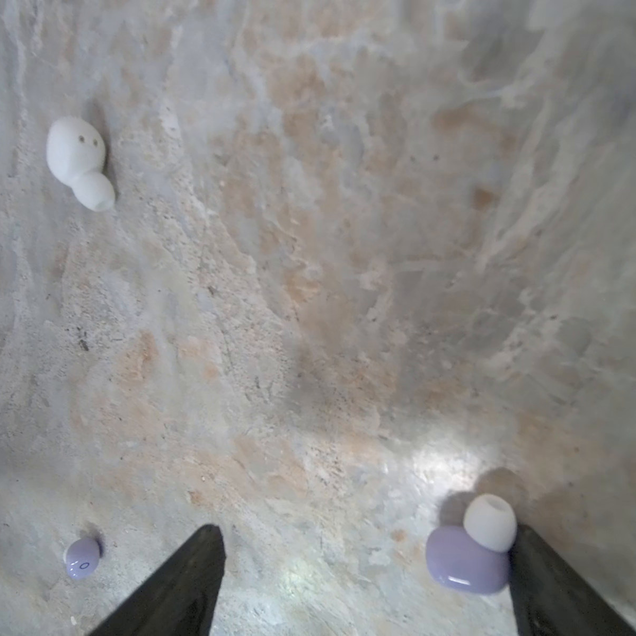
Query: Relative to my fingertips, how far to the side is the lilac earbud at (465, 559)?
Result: 2.9cm to the right
